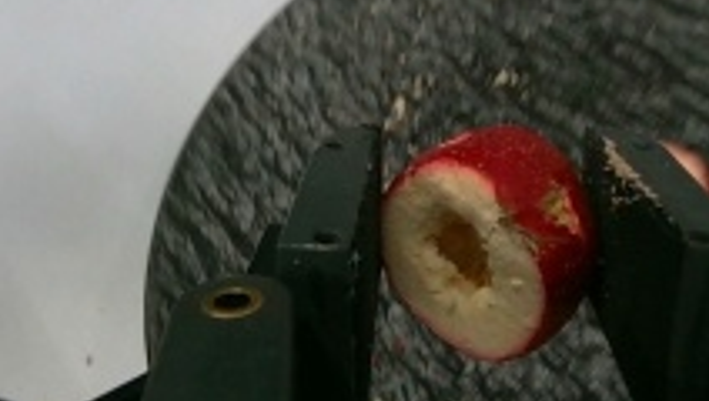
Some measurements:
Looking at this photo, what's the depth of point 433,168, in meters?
Point 433,168 sits about 0.094 meters away.

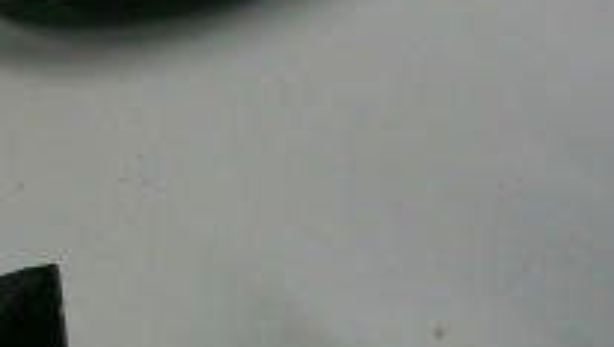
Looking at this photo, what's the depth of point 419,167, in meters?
Point 419,167 sits about 0.147 meters away.

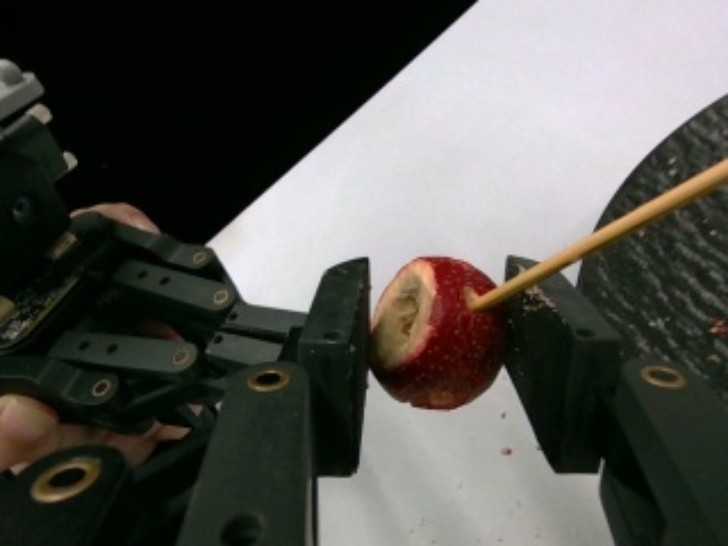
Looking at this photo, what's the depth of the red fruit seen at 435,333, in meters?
The red fruit seen at 435,333 sits about 0.086 meters away.

